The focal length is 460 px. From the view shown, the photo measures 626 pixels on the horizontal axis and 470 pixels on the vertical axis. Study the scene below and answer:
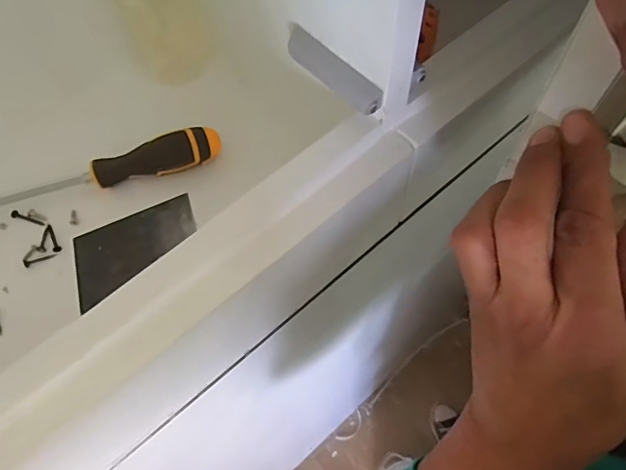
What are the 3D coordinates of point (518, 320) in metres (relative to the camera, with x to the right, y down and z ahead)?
(0.092, 0.038, 0.206)

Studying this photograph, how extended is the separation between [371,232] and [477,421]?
16.9 cm

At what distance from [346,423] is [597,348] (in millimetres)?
1319

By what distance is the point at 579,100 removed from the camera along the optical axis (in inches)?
7.59

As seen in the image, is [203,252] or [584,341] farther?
[203,252]

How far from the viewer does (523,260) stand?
191 mm

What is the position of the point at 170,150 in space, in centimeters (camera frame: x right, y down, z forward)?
(-11.8, -7.0, 38.0)

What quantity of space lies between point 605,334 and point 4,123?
484 mm

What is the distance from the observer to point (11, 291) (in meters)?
0.359

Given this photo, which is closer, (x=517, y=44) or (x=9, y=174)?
(x=517, y=44)

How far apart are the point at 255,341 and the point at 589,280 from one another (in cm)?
22.8

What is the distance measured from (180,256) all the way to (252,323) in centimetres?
10.0

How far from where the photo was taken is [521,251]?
189mm

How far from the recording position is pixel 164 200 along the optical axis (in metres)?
0.387

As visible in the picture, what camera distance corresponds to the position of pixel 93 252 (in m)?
0.370

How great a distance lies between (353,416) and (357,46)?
52.34 inches

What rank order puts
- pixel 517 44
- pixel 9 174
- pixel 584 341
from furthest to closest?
pixel 9 174
pixel 517 44
pixel 584 341

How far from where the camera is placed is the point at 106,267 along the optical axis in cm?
36.5

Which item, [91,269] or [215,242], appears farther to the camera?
[91,269]

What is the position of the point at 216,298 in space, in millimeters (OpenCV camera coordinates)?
(-55, 37, 263)

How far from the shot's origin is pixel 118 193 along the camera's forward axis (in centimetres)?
39.0

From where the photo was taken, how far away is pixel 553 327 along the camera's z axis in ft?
0.646

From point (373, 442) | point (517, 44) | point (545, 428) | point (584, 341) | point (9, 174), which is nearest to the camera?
point (584, 341)
